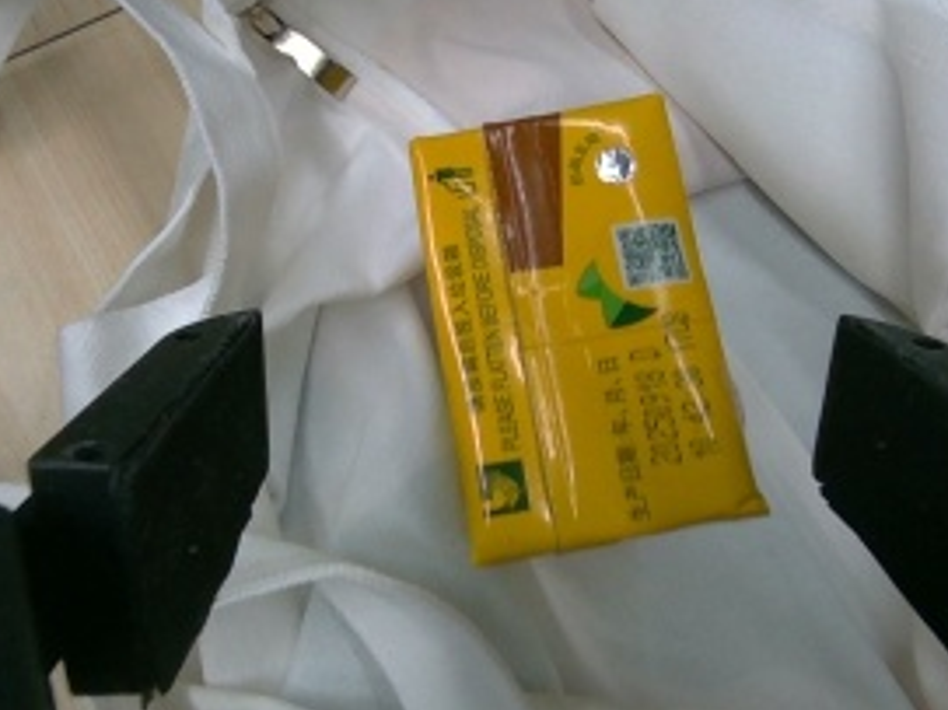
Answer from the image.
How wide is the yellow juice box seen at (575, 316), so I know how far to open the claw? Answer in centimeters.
Approximately 3.8 centimeters.
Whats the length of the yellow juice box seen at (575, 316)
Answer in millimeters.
Around 61 millimeters long.
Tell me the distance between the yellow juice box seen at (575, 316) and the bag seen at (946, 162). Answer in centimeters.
Around 12.6 centimeters, point to point.
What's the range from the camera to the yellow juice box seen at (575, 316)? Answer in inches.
I'd say 4.2 inches.
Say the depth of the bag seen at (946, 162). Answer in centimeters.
Roughly 17.9 centimeters.
